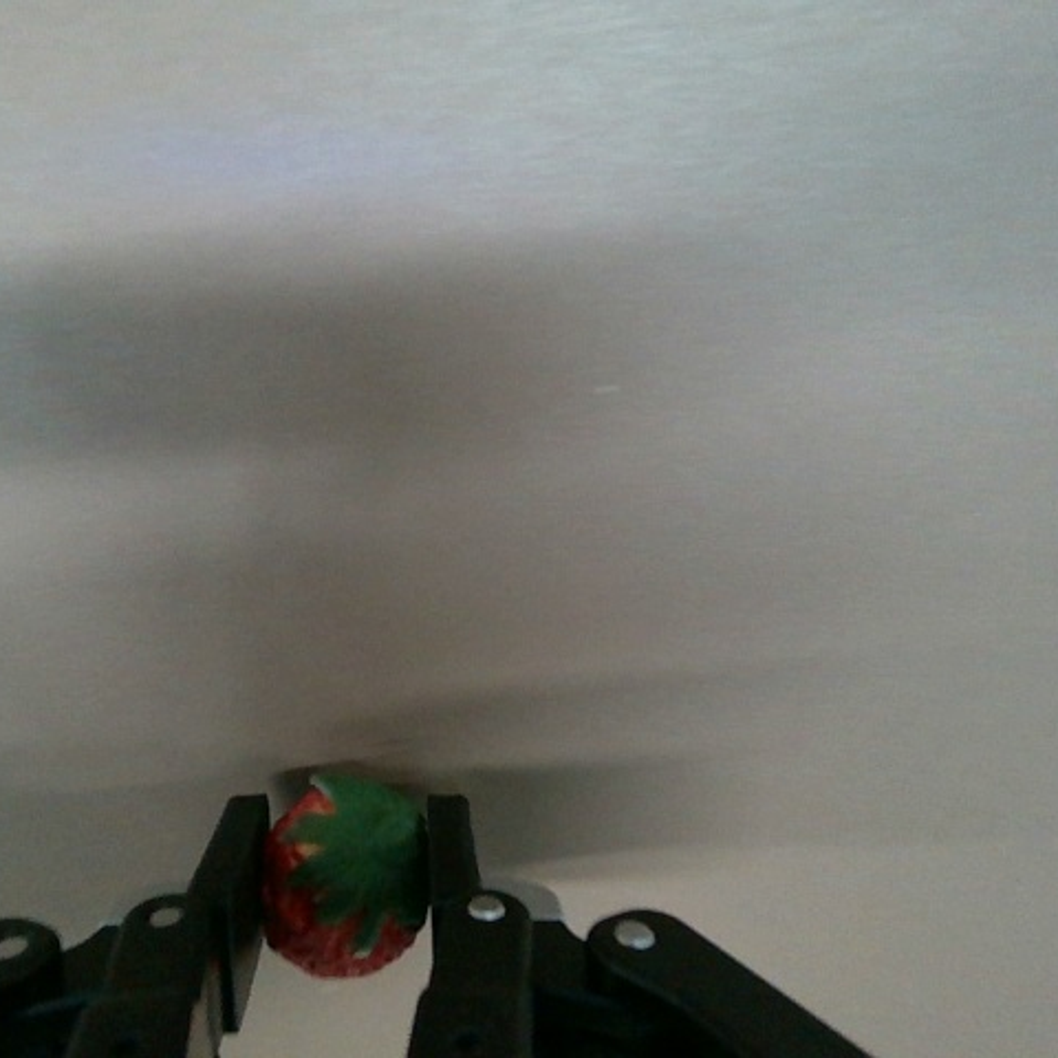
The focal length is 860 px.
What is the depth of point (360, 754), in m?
0.159
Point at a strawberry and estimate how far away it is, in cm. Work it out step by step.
Pixel: (342, 878)
Endpoints: (347, 770), (347, 977)
Apparent span = 977 - 770 = 207 px
True span ≈ 3.3 cm
Depth = focal length · true span / apparent span = 860 · 3.3 / 207 = 13.7 cm
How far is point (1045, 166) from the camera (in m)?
0.118
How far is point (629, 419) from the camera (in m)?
0.134
